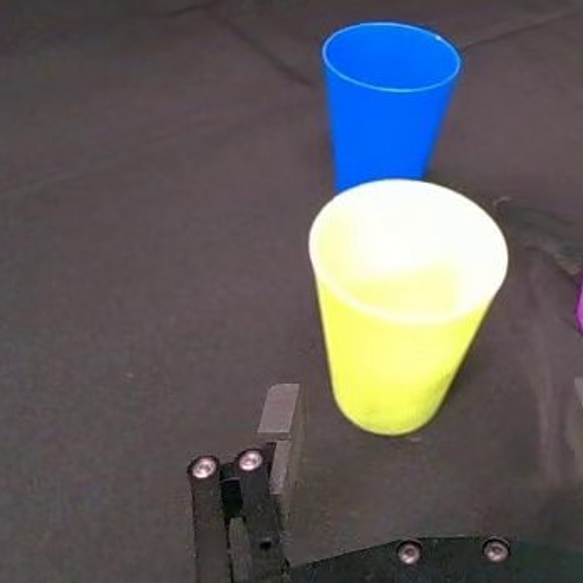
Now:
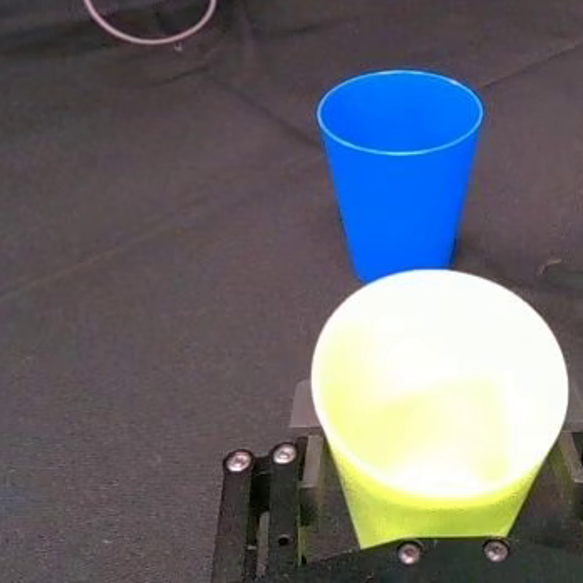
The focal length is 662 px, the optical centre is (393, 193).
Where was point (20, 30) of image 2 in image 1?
out of view
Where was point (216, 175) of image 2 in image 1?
[219, 101]
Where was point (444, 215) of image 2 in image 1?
[420, 146]
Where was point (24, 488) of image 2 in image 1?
[60, 334]
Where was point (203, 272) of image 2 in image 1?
[207, 180]
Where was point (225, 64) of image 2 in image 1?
[226, 3]
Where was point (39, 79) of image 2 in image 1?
out of view
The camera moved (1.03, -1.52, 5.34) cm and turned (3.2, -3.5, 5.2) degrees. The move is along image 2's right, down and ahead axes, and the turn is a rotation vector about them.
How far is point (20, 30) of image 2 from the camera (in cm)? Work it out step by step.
Match in image 1: out of view, so can't triangulate
Depth by eye: about 51.6 cm
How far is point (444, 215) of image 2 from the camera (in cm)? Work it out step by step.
Match in image 1: (420, 146)
Lens distortion: small
With the camera's turn undone = (420, 146) rotated by (-3.2, 3.5, -5.2) degrees = (458, 179)
Shift in y = 179 - 215 = -36 px
Pixels from centre = 179 - 193 = -14 px
Depth = (focal length * move down - pixels from centre * move ahead) / shift = (662 * (-1.52) - (-14) * 5.34) / (-36) = (-1006.24 - (-74.76)) / (-36) = -931.48 / (-36) = 25.9 cm
